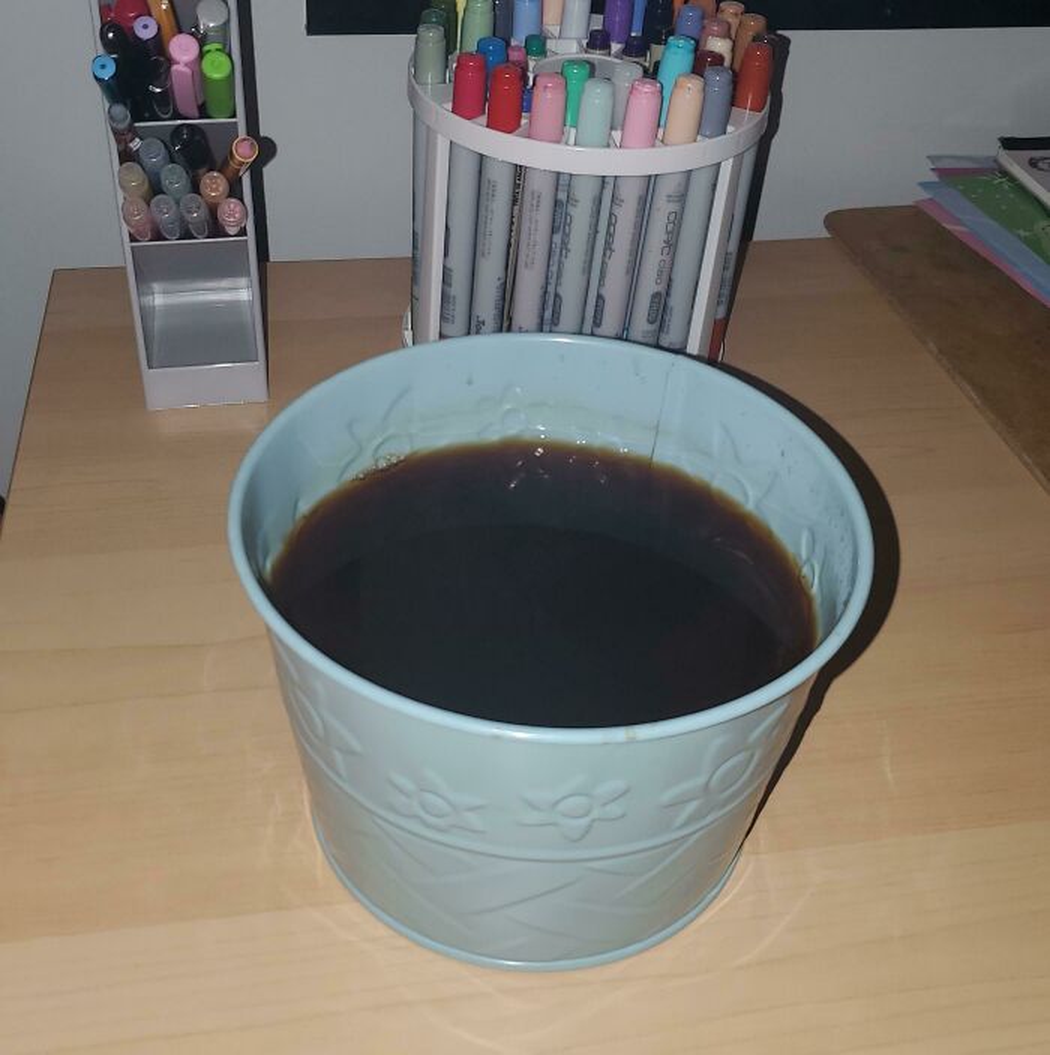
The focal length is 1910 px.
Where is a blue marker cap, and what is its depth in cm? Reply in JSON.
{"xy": [674, 66], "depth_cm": 70.1}
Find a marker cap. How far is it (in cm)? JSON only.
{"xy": [684, 111], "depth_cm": 69.0}
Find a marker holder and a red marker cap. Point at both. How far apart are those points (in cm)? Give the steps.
Marker holder: pixel (572, 164), depth ≈ 69.3 cm
Red marker cap: pixel (753, 78), depth ≈ 71.1 cm
Difference across the image ≈ 7.7 cm
Depth difference = 71.1 − 69.3 = 1.8 cm
Total distance = √(difference across the image² + depth difference²) = √(7.7² + 1.8²) = 7.9 cm
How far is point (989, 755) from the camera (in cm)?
66.8
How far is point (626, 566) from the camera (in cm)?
62.4
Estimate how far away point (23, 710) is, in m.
0.654
